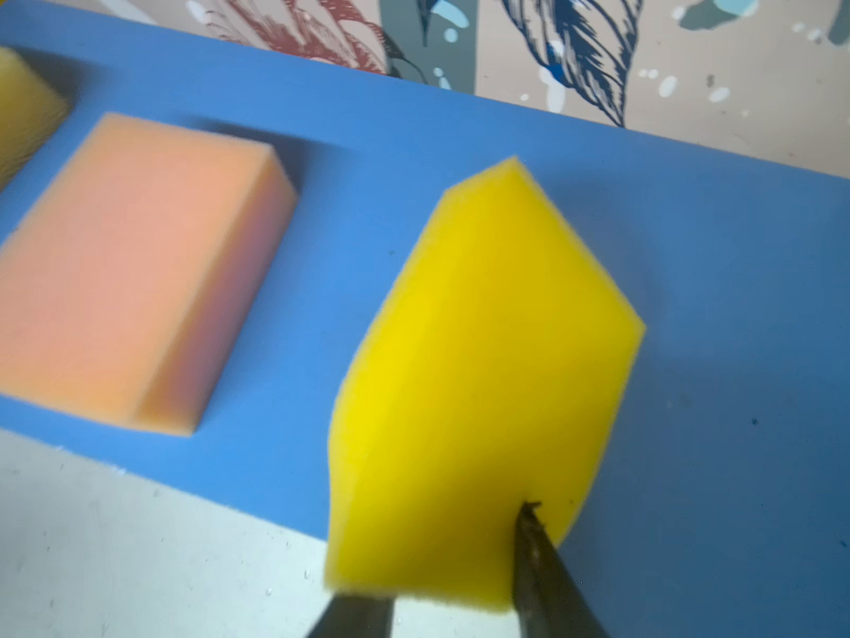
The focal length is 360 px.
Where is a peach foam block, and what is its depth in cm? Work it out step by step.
Pixel: (114, 277)
Opposite edges: (55, 409), (182, 128)
Apparent size = √((182 − 55)² + (409 − 128)²) = 308 px
True size ≈ 10.0 cm
Distance = focal length × true size ÷ apparent size = 360 × 10.0 ÷ 308 = 11.7 cm
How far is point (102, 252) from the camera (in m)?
0.119
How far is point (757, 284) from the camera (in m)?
0.153
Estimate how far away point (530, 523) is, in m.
0.083
